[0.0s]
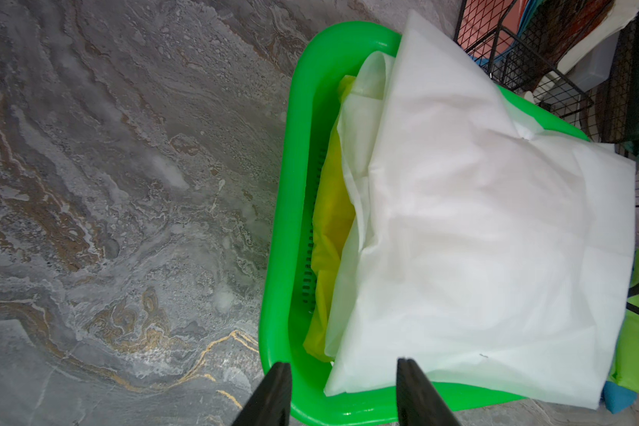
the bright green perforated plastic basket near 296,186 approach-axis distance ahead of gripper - 3.4 inches
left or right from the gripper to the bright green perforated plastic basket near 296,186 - left
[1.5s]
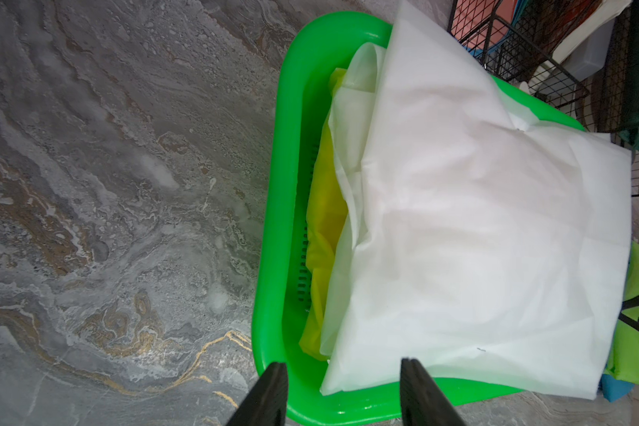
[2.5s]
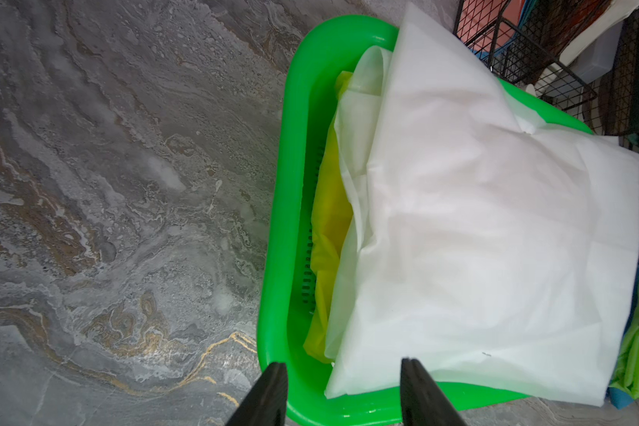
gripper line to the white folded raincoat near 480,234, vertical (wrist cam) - up 0.2 inches
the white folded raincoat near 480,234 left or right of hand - right
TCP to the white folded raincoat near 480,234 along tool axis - 3.2 inches
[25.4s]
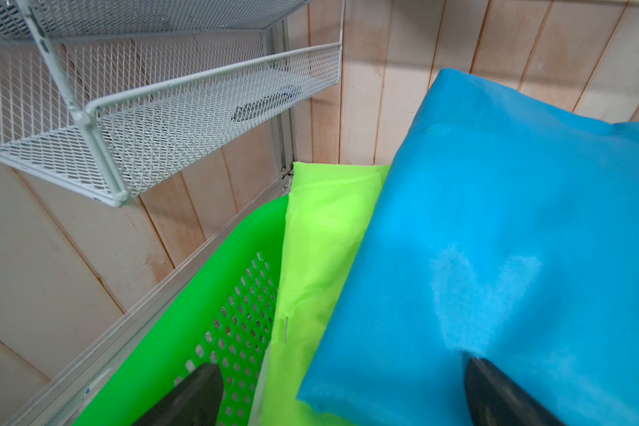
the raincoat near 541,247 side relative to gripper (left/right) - right
